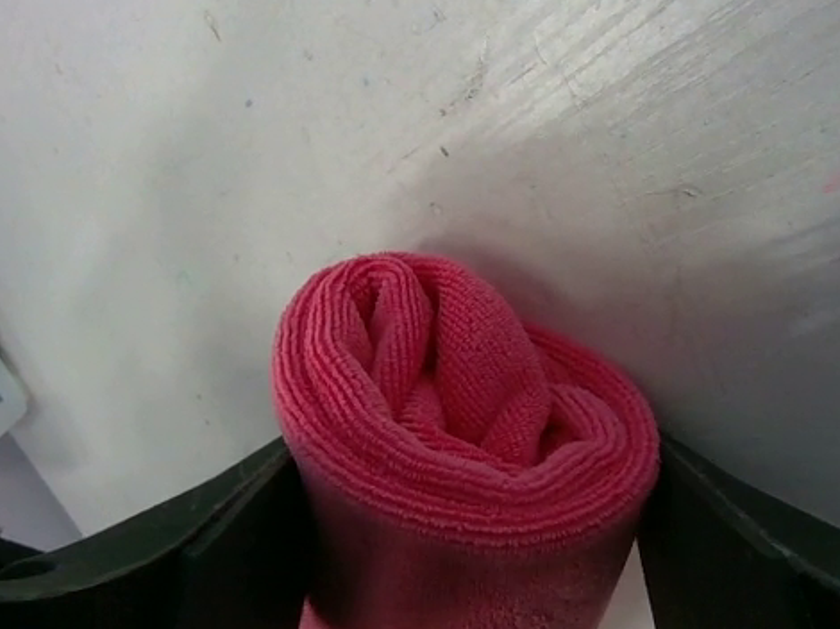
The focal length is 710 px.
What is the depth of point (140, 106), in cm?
21.5
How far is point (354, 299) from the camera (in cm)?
13.3
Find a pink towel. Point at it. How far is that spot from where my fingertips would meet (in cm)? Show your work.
Where the fingertips would meet: pixel (476, 442), depth: about 14.9 cm
Pink towel: pixel (478, 458), depth: about 11.5 cm
Forward = object depth - fingertip depth = 11.5 - 14.9 = -3.4 cm
Right of the fingertips: about 0.1 cm
Down from the fingertips: about -0.2 cm
Total distance = sqrt(forward^2 + right^2 + down^2) = sqrt((-3.4)^2 + 0.1^2 + (-0.2)^2) = 3.4 cm
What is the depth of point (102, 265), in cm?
29.8
